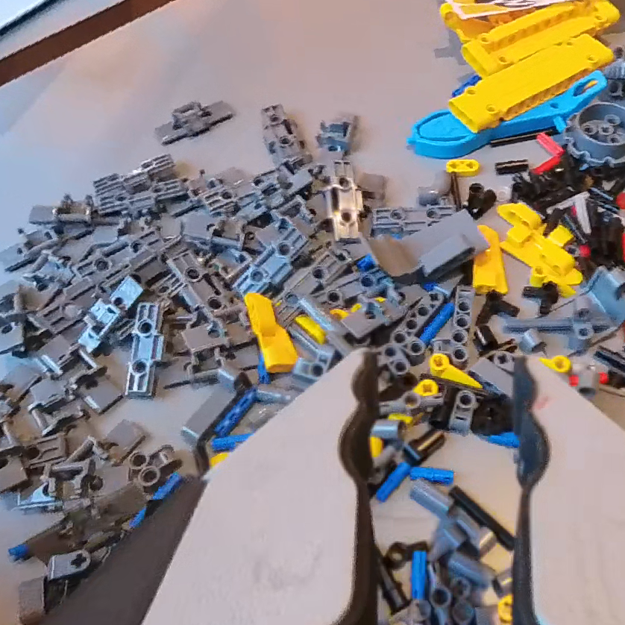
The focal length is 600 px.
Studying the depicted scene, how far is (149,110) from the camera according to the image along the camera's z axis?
1.176ft

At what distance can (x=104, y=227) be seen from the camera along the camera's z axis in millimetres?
310

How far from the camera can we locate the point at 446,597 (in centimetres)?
18.4

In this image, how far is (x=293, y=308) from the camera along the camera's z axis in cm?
26.0

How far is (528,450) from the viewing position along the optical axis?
9.9 centimetres

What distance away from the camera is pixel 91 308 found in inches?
10.90

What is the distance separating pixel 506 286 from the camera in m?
0.254

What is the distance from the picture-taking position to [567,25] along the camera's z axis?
33.1 cm

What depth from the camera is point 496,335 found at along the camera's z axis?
0.245 m
